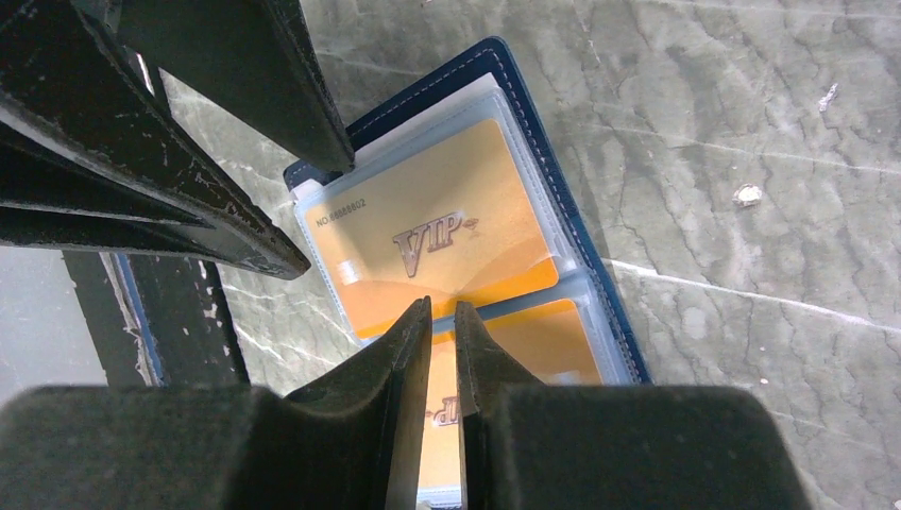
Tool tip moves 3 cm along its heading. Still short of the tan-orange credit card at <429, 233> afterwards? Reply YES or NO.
NO
